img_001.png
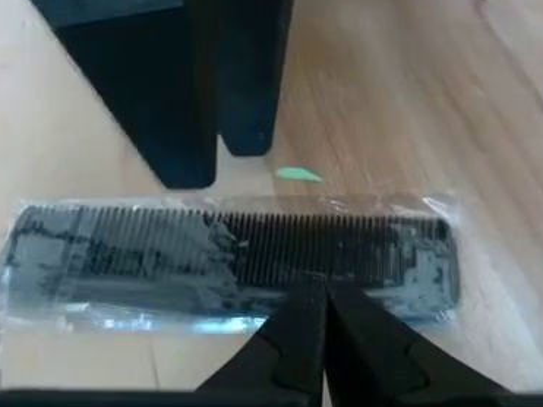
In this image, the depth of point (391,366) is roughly six centimetres.
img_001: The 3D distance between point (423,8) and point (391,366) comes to twelve centimetres.
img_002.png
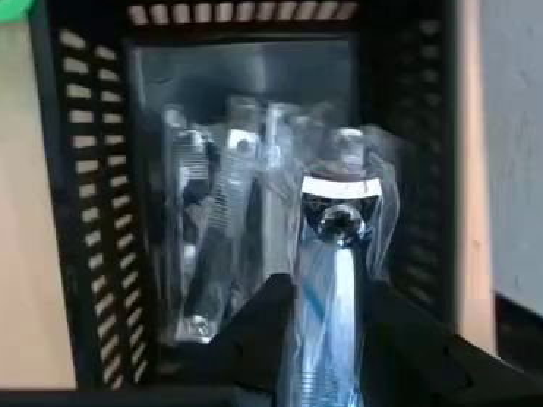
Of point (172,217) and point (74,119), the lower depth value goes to point (74,119).
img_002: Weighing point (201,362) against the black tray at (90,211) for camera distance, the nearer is point (201,362).
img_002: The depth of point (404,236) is sixteen centimetres.
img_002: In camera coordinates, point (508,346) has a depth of twenty-three centimetres.
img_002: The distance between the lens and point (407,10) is fourteen centimetres.
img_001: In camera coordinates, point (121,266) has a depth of thirteen centimetres.
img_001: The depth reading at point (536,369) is ten centimetres.
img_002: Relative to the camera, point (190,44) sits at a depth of seventeen centimetres.
